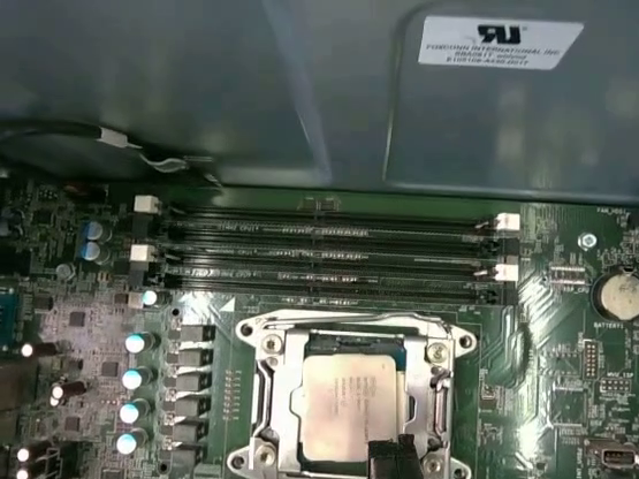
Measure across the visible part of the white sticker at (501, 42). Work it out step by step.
Physical span ~ 3.0 cm
Endpoints: (421, 39), (569, 46)
Apparent span = sqrt((569 - 421)**2 + (46 - 39)**2) = 148 px
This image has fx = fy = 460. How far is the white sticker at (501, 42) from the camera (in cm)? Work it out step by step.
Distance from the camera = focal length * physical span / apparent span = 460 * 3.0 / 148 = 9.3 cm
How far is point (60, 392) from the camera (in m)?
0.183
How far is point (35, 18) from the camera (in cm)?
9.6
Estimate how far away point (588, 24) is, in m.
0.085
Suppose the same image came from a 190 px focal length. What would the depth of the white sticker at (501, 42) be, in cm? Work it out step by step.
Distance from the camera = focal length * physical span / apparent span = 190 * 3.0 / 148 = 3.9 cm
